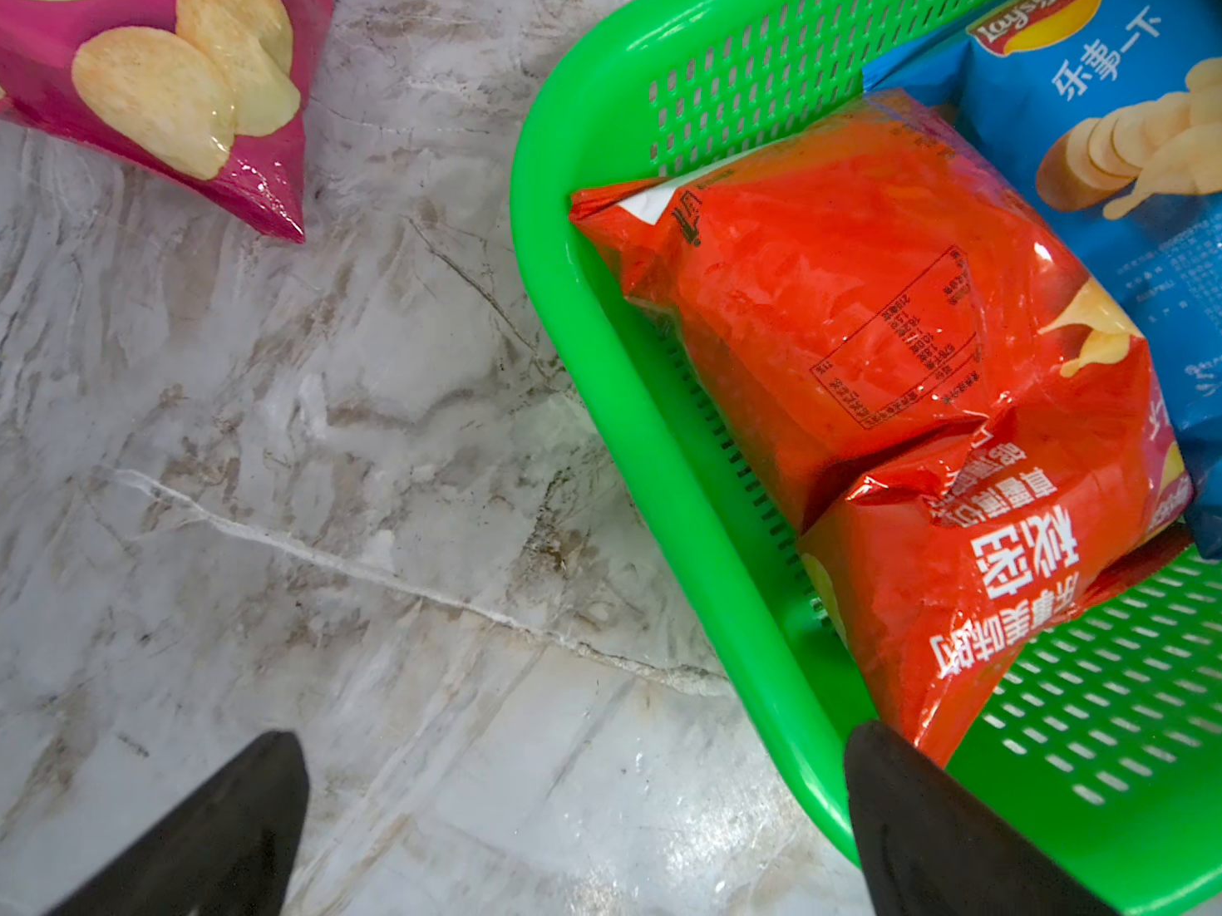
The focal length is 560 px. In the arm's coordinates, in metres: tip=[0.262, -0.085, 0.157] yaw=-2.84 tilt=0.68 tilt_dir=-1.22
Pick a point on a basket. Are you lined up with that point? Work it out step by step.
Basket: at (1173, 741)
Spot straight below the gripper: (588, 638)
Gap right in the picture ≈ 0.165 m
Gap up in the picture ≈ -0.017 m
Picture right, in the arm's axes = (cos(yaw), sin(yaw)) = (cos(-2.84), sin(-2.84)) = (-0.955, -0.297)
Picture up, in the arm's axes = (-sin(yaw), cos(yaw)) = (0.297, -0.955)
Move = gap right × picture right + gap up × picture up = 0.165 × (-0.955, -0.297) + (-0.017) × (0.297, -0.955) = (-0.163, -0.033) m
Goal = tip + move = (0.262, -0.085) + (-0.163, -0.033) = (0.099, -0.118) m
Distance to move = √((-0.163)² + (-0.033)²) = 0.166 m
Lined up (within 0.02 m)? 0.166 ≥ 0.02, so no
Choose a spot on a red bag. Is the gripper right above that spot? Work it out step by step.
Red bag: at (923, 366)
Spot straight below the gripper: (588, 638)
Gap right in the picture ≈ 0.095 m
Gap up in the picture ≈ 0.078 m
Picture right, in the arm's axes = (cos(yaw), sin(yaw)) = (cos(-2.84), sin(-2.84)) = (-0.955, -0.297)
Picture up, in the arm's axes = (-sin(yaw), cos(yaw)) = (0.297, -0.955)
Move = gap right × picture right + gap up × picture up = 0.095 × (-0.955, -0.297) + 0.078 × (0.297, -0.955) = (-0.068, -0.103) m
Goal = tip + move = (0.262, -0.085) + (-0.068, -0.103) = (0.194, -0.188) m
Distance to move = √((-0.068)² + (-0.103)²) = 0.123 m
Lined up (within 0.02 m)? 0.123 ≥ 0.02, so no
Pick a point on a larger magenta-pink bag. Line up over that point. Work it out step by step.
Larger magenta-pink bag: at (130, 34)
Spot straight below the gripper: (588, 638)
Gap right in the picture ≈ -0.167 m
Gap up in the picture ≈ 0.212 m
Picture right, in the arm's axes = (cos(yaw), sin(yaw)) = (cos(-2.84), sin(-2.84)) = (-0.955, -0.297)
Picture up, in the arm's axes = (-sin(yaw), cos(yaw)) = (0.297, -0.955)
Move = gap right × picture right + gap up × picture up = -0.167 × (-0.955, -0.297) + 0.212 × (0.297, -0.955) = (0.222, -0.153) m
Goal = tip + move = (0.262, -0.085) + (0.222, -0.153) = (0.484, -0.238) m
Distance to move = √(0.222² + (-0.153)²) = 0.270 m
Lined up before the move (within 0.02 m)? 0.270 ≥ 0.02, so no
